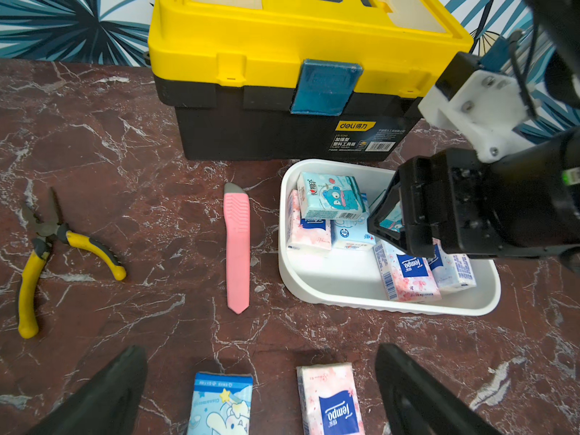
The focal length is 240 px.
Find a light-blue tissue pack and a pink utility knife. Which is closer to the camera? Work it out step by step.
Light-blue tissue pack: pixel (221, 405), depth ≈ 20.8 cm
Pink utility knife: pixel (237, 209), depth ≈ 31.6 cm
Depths: 20.8 < 31.6
Closer: light-blue tissue pack
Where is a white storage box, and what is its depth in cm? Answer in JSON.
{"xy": [337, 280], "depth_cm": 30.2}
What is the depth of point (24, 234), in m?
0.278
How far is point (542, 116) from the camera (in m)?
0.545
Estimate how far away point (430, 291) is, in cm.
28.2
